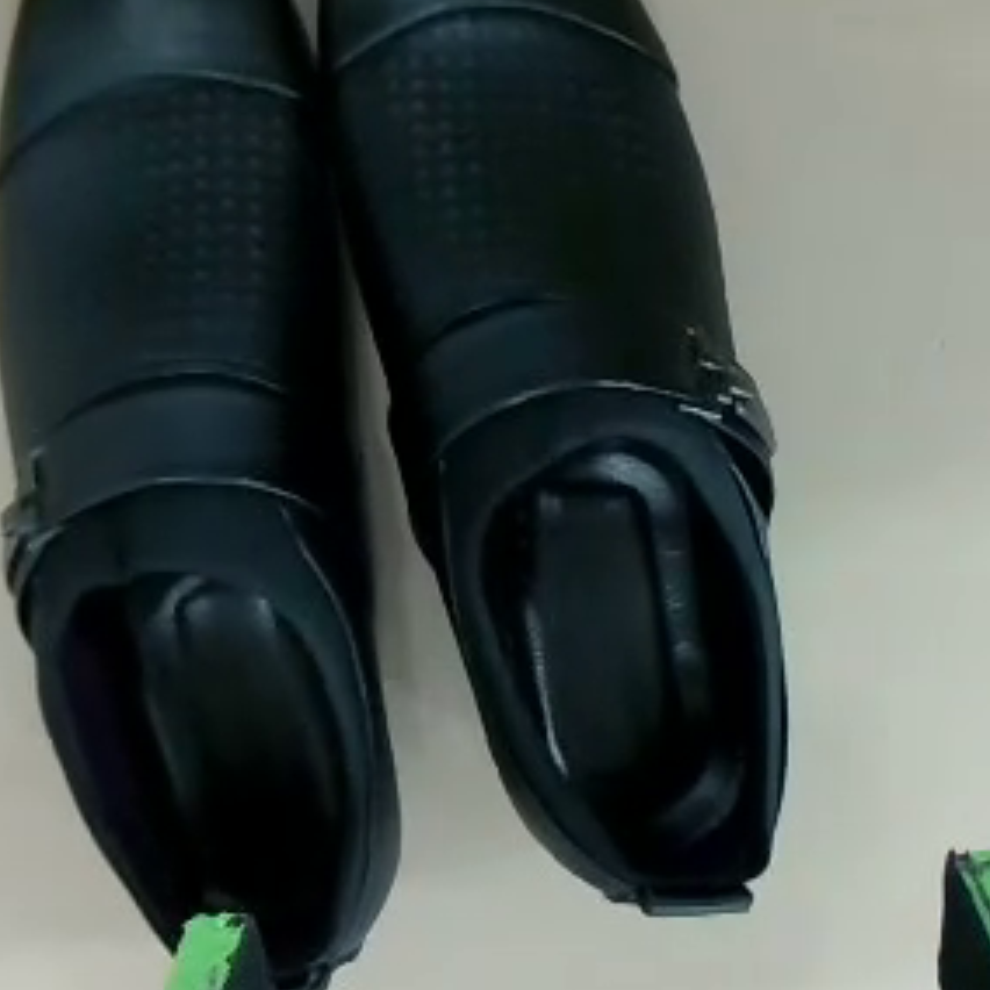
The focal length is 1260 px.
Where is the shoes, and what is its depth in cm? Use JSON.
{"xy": [542, 318], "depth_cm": 24.6}
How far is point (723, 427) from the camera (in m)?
0.260
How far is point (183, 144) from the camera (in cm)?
25.8
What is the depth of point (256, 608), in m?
0.249
